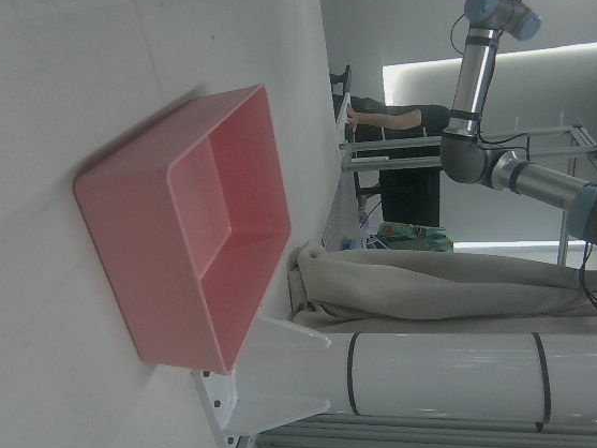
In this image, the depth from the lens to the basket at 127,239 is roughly 46.3 cm.
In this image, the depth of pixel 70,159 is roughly 45.3 cm.
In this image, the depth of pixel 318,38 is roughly 159.5 cm.
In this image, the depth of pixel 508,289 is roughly 106.8 cm.
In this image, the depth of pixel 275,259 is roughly 71.2 cm.
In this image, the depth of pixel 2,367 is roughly 37.1 cm.
